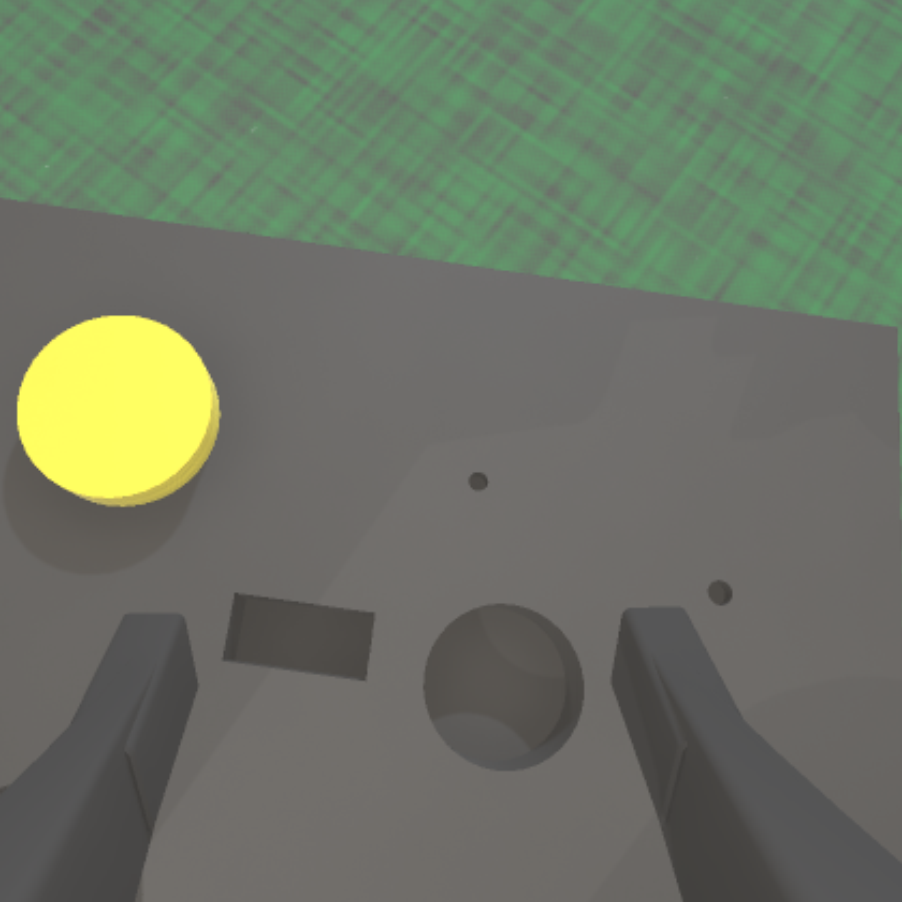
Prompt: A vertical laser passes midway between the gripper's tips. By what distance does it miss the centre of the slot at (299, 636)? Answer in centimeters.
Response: approximately 2 cm

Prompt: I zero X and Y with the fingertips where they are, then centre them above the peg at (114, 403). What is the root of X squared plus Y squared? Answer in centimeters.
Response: approximately 8 cm

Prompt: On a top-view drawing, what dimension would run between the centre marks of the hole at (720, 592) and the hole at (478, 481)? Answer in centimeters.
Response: approximately 6 cm

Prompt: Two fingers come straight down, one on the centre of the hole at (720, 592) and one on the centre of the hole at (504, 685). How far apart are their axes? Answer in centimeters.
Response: approximately 5 cm

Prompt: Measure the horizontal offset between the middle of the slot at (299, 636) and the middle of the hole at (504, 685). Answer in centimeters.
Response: approximately 4 cm

